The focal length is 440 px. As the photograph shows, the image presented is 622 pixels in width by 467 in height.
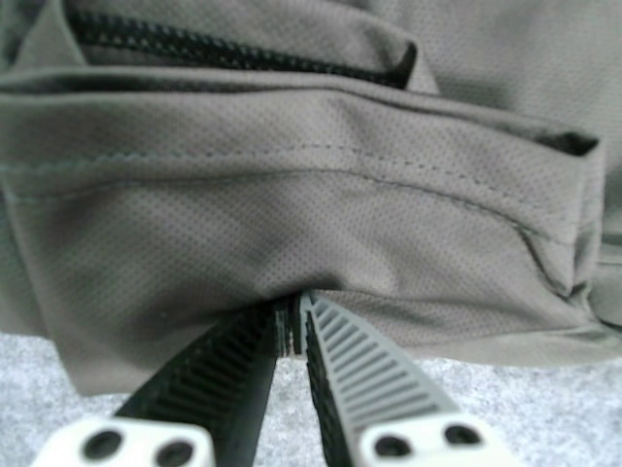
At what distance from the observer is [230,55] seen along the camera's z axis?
108mm

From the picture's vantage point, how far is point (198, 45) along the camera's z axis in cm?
10.6

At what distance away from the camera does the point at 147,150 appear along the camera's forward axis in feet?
0.34

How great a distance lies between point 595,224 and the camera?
0.388ft

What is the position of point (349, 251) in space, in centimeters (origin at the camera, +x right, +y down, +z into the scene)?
(1.3, 0.6, 12.0)

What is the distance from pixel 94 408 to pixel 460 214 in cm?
12.9

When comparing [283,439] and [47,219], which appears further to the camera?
[283,439]

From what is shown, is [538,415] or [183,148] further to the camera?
[538,415]

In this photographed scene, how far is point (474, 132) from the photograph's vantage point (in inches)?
4.41

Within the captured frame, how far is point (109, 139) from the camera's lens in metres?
0.10

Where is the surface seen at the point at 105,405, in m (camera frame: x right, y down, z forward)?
(-0.065, 0.057, 0.145)

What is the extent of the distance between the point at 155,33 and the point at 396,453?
0.335 ft

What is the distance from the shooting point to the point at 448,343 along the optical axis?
5.17 inches

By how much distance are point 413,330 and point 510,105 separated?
0.07m

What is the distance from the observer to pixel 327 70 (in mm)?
110

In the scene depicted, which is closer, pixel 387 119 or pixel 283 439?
pixel 387 119

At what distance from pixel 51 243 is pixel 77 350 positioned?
34mm

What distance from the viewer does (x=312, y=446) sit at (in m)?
0.15

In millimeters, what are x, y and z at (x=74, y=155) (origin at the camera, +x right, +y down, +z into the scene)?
(-53, -17, 103)

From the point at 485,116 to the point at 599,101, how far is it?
29 mm

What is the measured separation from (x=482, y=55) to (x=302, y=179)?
54mm
